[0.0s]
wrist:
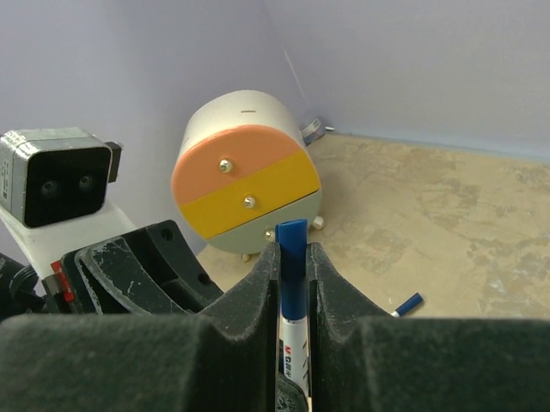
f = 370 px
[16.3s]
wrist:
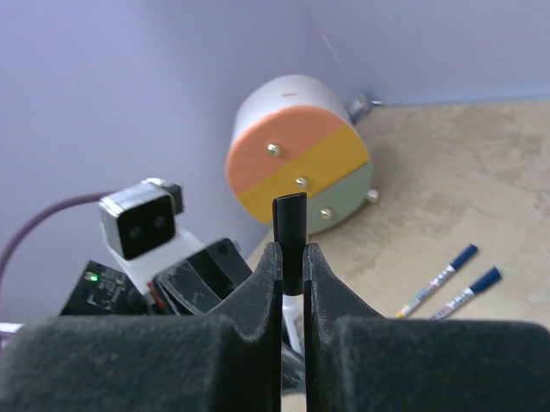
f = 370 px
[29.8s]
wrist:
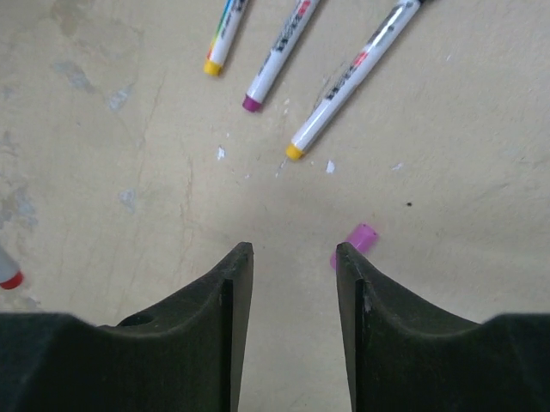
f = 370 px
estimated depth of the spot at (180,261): 26 cm
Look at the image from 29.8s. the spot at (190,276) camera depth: 26 cm
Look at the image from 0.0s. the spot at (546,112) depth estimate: 53 cm
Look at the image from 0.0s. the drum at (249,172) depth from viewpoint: 58 cm
